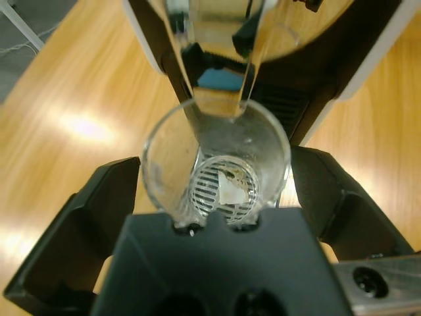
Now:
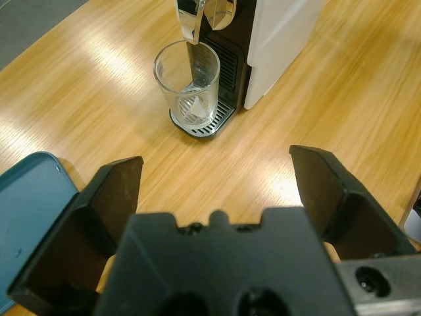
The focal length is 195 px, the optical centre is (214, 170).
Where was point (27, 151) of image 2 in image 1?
out of view
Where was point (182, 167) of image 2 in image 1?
hidden
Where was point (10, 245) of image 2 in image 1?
out of view
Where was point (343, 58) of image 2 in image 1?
hidden
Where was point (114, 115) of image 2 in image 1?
hidden
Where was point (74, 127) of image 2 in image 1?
hidden
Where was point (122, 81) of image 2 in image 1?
hidden
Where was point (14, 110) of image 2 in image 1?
out of view
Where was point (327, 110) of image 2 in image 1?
[403, 109]
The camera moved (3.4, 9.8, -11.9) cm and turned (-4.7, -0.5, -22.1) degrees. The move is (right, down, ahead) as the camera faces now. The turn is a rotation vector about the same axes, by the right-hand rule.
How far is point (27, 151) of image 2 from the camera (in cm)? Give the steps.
Same point in image 1: out of view, so can't triangulate
Depth by eye ≈ 30.3 cm
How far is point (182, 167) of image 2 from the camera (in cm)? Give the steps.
Same point in image 1: hidden, so can't triangulate
Depth by eye ≈ 29.4 cm
